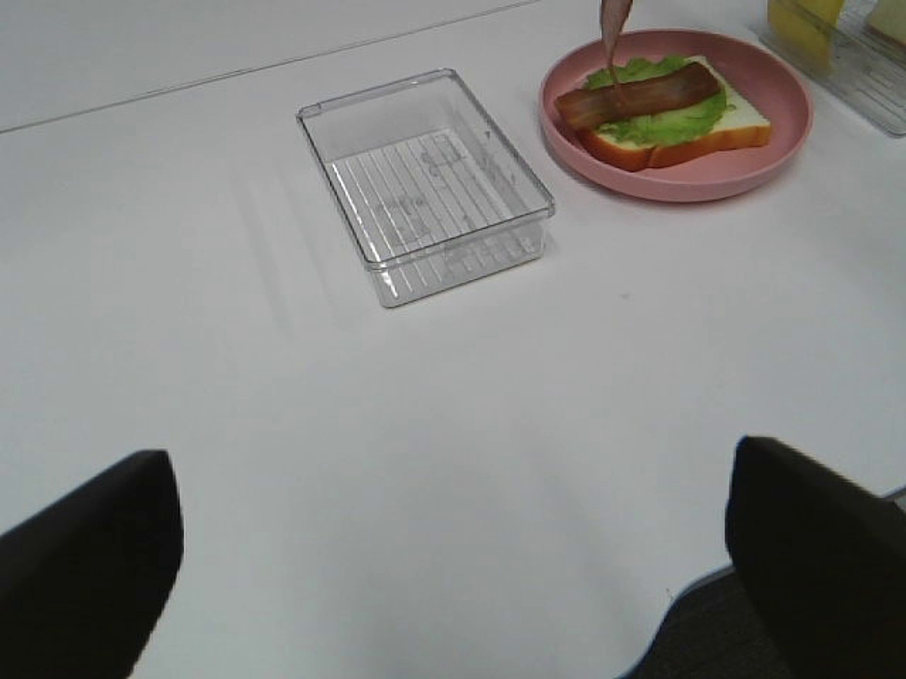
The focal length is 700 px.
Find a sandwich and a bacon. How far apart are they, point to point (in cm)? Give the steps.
Sandwich: at (671, 112), depth ≈ 54.8 cm
Bacon: at (583, 109), depth ≈ 55.0 cm
Gap in the image plane ≈ 6.8 cm
Depth gap = 55.0 - 54.8 = 0.2 cm
Total distance = √(gap in the image plane² + depth gap²) = √(6.8² + 0.2²) = 6.8 cm
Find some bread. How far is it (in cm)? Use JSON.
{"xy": [741, 128], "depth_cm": 53.9}
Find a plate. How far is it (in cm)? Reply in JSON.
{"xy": [718, 176], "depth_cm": 53.5}
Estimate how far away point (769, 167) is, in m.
0.503
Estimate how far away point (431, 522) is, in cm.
37.3
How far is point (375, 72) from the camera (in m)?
0.665
